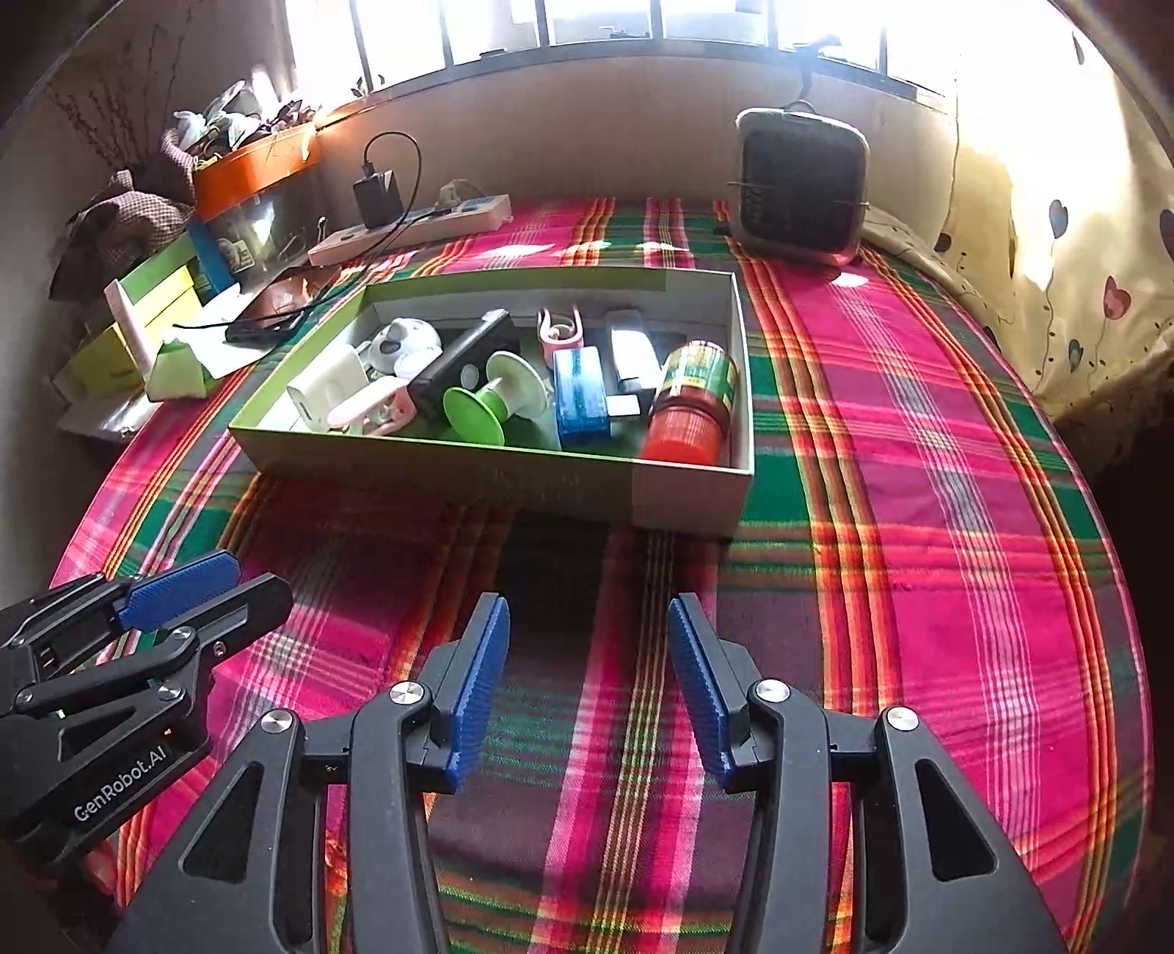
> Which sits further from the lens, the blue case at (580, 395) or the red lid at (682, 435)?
the blue case
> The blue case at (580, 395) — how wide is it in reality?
21 mm
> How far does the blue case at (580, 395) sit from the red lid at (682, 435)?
54 mm
